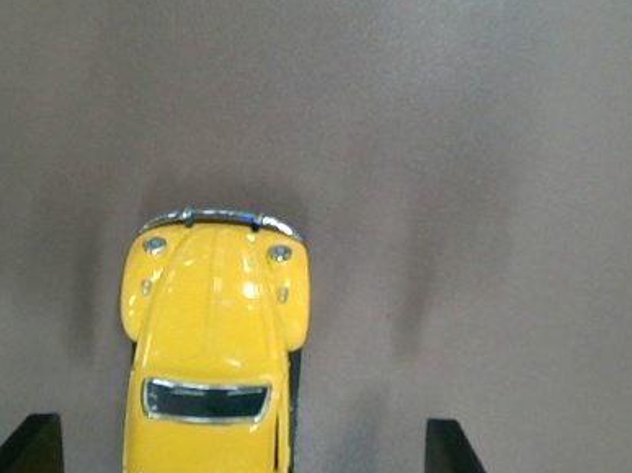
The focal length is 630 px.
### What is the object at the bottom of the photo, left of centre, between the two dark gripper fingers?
It is a toy car.

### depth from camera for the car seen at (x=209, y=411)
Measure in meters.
0.142

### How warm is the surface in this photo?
Can't tell from a photo.

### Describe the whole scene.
A shiny yellow toy car with silver trim sits on a plain greyish-brown surface, with its rear cut off by the bottom edge of the photo. Two dark gripper fingers show at the bottom, one on either side of the car. The rest of the surface is empty apart from soft shadows.

